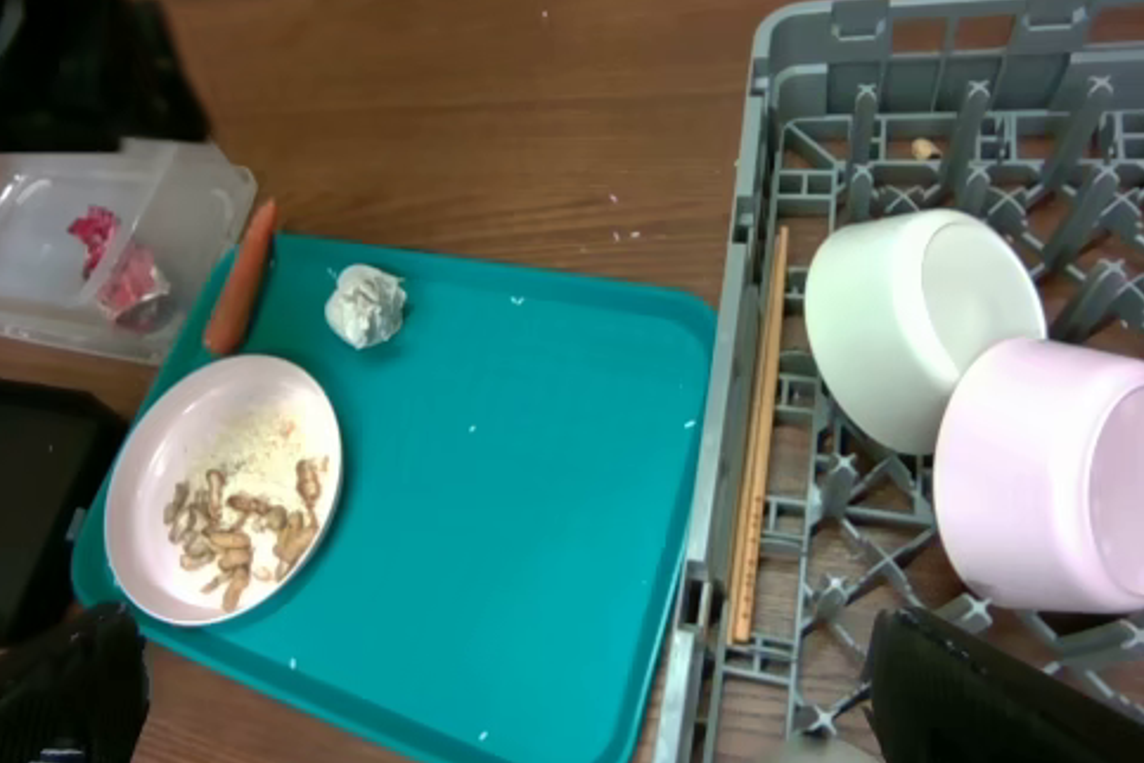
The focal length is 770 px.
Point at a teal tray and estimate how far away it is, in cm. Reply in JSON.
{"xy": [458, 636], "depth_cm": 44.4}
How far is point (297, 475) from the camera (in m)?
0.51
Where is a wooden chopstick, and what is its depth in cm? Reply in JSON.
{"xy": [768, 344], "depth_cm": 44.1}
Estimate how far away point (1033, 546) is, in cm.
28.4
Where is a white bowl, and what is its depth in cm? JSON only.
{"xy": [216, 422], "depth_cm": 55.8}
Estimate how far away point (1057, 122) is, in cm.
45.4
